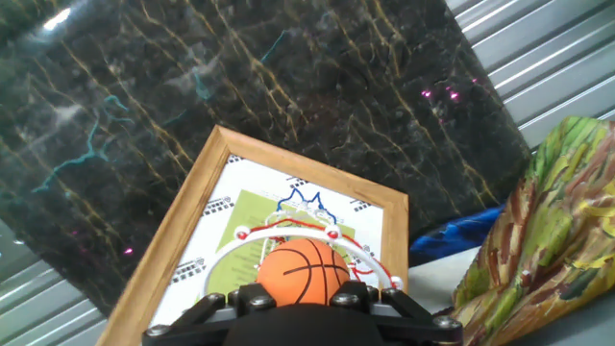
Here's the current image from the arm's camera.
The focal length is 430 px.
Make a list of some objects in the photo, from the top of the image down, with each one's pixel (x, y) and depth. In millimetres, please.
blue plastic object: [461, 234]; 569 mm
wooden picture frame: [139, 301]; 374 mm

